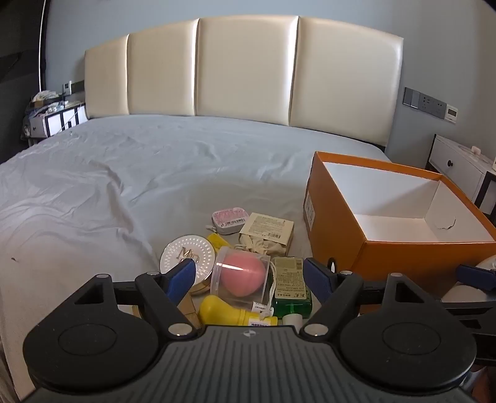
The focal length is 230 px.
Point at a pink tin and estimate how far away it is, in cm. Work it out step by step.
Location: (229, 219)
Opposite edges: (212, 224), (247, 218)
Apparent span = sqrt((247 - 212)^2 + (224 - 218)^2) = 36 px
Physical span: about 5.7 cm
Distance from the camera = focal length * physical span / apparent span = 230 * 5.7 / 36 = 36.4 cm
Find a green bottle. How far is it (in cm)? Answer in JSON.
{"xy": [291, 285], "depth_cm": 25.4}
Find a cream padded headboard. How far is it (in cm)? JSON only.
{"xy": [248, 68], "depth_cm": 91.4}
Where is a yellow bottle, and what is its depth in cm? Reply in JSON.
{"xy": [229, 313], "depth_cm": 21.7}
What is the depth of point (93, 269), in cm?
26.9
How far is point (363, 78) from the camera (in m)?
0.78
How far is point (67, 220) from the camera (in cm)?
35.4
